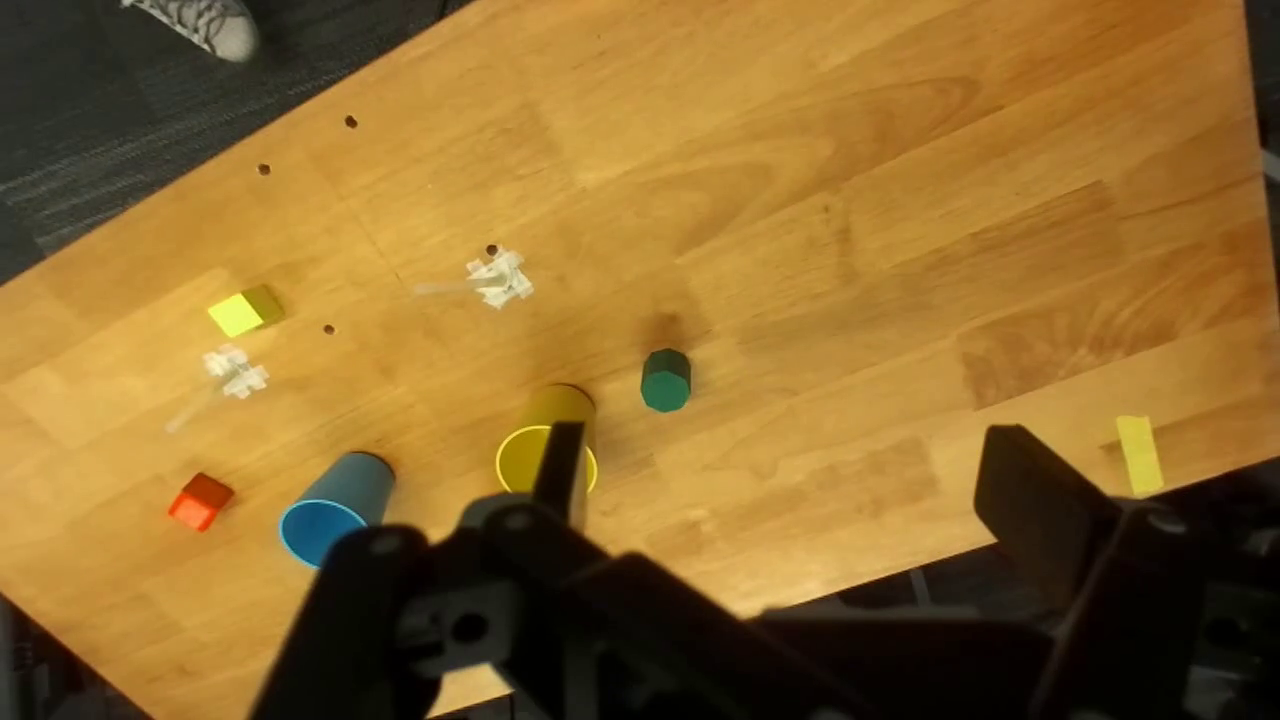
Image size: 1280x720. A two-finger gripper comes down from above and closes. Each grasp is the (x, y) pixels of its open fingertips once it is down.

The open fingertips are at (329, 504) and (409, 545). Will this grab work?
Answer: No

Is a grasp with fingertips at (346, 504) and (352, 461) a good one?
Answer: Yes

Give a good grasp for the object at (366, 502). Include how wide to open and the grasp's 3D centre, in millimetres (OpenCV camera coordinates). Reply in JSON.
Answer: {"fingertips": [[306, 467], [389, 510]], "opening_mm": 76, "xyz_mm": [-247, 105, 615]}

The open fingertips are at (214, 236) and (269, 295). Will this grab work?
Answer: No

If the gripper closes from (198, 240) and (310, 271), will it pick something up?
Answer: No

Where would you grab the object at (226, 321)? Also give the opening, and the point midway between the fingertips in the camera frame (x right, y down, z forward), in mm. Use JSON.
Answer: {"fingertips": [[225, 280], [280, 334]], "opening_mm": 57, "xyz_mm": [-314, -45, 591]}

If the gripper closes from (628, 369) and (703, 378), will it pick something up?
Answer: Yes

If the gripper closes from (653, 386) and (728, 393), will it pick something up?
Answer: No

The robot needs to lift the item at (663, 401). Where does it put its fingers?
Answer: [[630, 372], [701, 376]]

